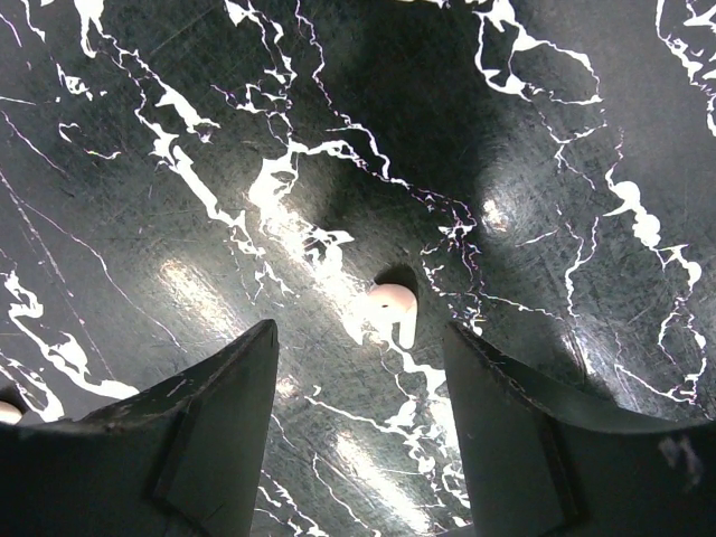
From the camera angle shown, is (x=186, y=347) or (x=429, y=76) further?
(x=186, y=347)

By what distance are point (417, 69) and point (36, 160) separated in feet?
0.475

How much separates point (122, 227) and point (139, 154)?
0.032 metres

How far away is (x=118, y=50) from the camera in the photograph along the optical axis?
0.143 meters

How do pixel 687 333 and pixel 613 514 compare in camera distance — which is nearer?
pixel 613 514

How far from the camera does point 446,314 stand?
0.178m

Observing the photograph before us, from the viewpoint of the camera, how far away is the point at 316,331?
188 mm

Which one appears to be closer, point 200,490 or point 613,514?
point 613,514

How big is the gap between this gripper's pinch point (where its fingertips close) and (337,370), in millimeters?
55

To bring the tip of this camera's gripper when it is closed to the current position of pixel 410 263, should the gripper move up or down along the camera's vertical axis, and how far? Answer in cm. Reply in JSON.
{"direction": "up", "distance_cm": 2.3}

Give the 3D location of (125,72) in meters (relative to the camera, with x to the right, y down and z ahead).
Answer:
(-0.080, -0.068, 0.146)

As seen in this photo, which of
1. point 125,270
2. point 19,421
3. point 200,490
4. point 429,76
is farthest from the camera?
point 19,421

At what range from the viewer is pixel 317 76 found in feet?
0.463

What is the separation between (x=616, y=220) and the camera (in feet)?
0.504

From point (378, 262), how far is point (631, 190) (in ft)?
0.300

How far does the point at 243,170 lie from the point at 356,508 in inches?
7.58

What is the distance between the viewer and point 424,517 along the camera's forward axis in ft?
0.793

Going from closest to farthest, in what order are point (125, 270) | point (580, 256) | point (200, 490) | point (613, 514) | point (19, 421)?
point (613, 514)
point (200, 490)
point (580, 256)
point (125, 270)
point (19, 421)

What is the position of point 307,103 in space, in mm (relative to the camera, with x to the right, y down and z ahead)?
(-18, -56, 145)

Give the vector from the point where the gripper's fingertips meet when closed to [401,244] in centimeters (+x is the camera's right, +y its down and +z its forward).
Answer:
(1.6, -3.0, 1.7)

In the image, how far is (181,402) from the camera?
81 mm

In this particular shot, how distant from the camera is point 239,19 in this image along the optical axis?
5.33 inches

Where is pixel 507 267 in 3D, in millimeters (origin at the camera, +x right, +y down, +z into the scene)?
(55, -2, 166)

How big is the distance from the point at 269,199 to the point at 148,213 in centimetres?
5.0

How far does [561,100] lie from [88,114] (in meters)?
0.161

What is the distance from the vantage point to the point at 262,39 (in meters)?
0.138

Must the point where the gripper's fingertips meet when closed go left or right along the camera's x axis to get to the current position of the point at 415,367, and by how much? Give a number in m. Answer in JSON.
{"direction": "right", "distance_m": 0.025}
